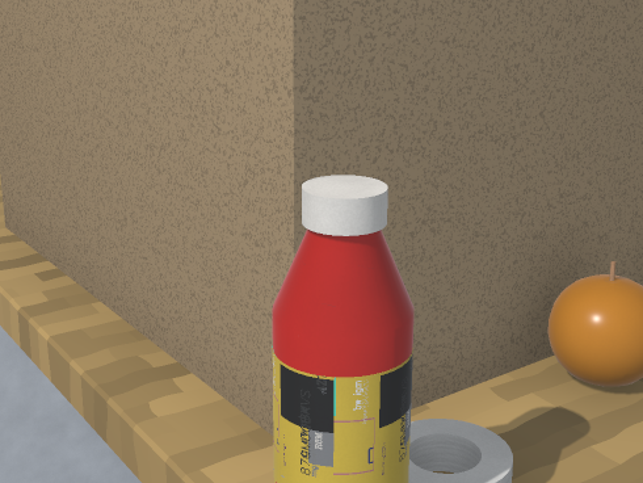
Q: Hey, which is nearer the camera, the bottle seen at column 341, row 395 or the spot at pixel column 179, row 105?
A: the bottle seen at column 341, row 395
Q: What is the distance between the camera and the spot at pixel column 571, row 293 (cm)?
A: ~50.9 centimeters
Q: how far apart the spot at pixel column 246, row 285 and the bottle seen at column 341, row 395
I need it in cm.
A: ~13.9 centimeters
